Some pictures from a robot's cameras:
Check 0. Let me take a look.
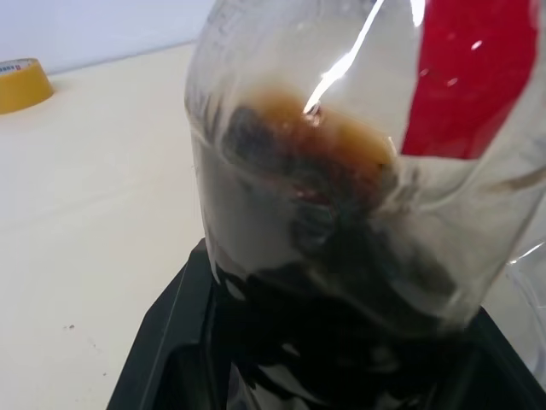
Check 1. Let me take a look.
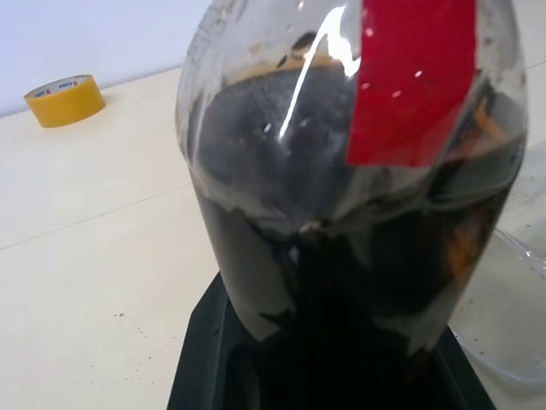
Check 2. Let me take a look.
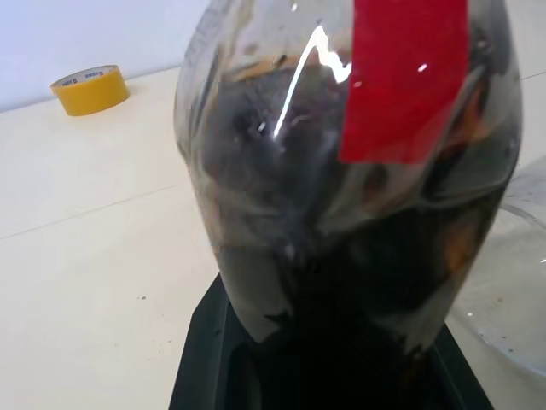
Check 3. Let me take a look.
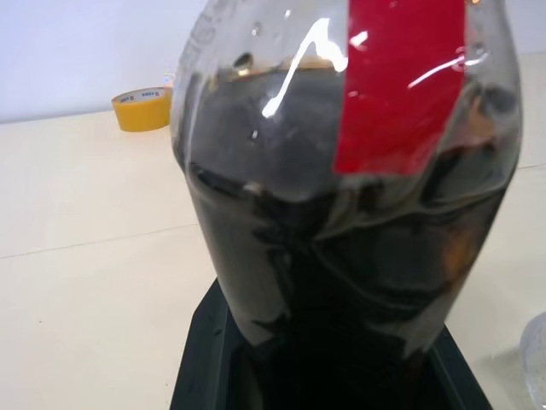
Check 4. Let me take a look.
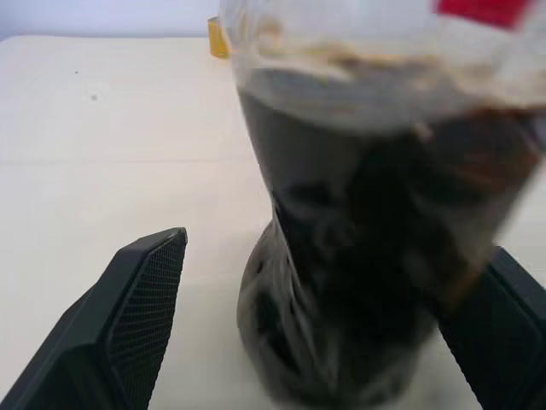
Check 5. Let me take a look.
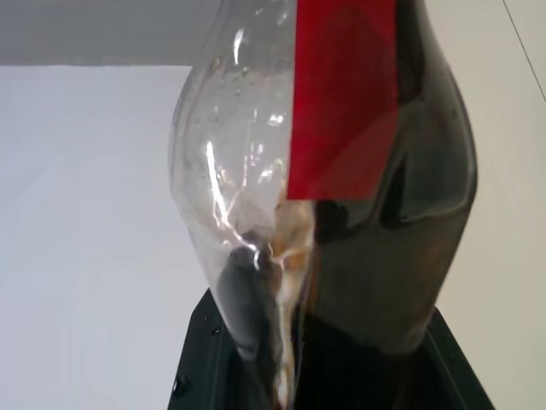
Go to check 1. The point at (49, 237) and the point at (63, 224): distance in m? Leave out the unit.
0.014

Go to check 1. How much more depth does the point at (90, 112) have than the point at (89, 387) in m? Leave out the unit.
0.300

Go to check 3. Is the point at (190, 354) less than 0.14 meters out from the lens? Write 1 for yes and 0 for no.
1

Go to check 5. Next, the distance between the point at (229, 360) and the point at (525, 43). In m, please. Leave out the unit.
0.420

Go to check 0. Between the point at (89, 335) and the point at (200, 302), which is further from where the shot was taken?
point at (89, 335)

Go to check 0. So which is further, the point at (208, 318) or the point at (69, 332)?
point at (69, 332)

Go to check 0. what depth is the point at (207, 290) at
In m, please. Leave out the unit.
0.067

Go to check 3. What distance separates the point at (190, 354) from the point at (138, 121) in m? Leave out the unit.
0.468

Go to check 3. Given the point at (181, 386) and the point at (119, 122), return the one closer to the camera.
point at (181, 386)

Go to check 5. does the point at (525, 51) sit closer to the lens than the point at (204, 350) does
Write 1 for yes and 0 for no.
0

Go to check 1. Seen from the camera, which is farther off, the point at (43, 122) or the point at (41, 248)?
point at (43, 122)

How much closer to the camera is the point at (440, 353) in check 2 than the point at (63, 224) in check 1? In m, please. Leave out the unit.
0.188

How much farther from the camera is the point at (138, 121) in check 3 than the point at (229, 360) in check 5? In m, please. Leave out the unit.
0.409

